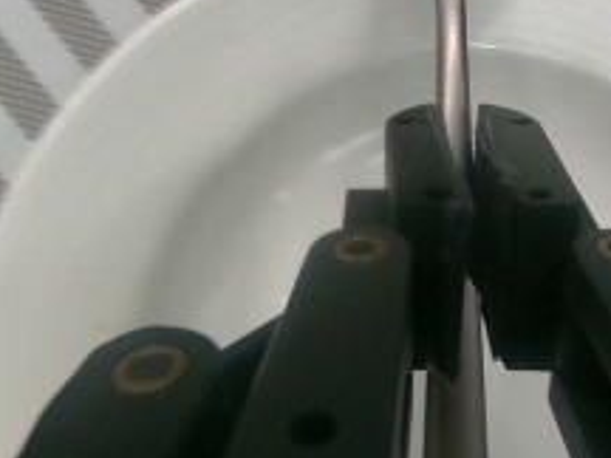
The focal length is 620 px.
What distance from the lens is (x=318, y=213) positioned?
15.5 centimetres

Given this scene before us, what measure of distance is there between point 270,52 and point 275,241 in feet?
0.147

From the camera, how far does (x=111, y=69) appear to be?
0.136 metres

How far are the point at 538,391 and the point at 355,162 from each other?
74 millimetres

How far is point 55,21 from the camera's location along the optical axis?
0.181 m

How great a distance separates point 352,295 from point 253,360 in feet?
0.045

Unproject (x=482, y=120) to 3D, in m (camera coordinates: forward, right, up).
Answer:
(0.101, 0.030, 0.019)

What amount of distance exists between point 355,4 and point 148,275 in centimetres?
7.5

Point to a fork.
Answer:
(456, 7)

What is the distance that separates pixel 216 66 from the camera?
0.139 metres

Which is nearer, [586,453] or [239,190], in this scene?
[586,453]

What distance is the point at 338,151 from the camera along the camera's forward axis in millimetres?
151

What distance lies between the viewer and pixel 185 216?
144mm

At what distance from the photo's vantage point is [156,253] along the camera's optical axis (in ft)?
0.469

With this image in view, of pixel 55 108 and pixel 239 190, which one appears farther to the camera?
pixel 55 108

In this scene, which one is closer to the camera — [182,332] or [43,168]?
[182,332]

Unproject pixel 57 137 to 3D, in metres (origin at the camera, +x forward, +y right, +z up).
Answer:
(0.136, -0.050, 0.019)

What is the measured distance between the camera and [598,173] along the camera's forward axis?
0.146m
